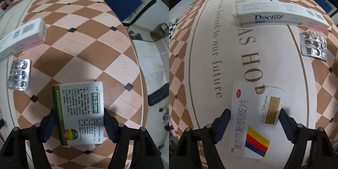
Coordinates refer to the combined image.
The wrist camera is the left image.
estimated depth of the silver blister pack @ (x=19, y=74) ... 0.12 metres
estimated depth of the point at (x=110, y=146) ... 0.12 metres
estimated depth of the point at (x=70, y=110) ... 0.09 metres
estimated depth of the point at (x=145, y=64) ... 0.44 metres
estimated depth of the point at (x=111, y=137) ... 0.07 metres
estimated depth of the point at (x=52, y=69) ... 0.13 metres
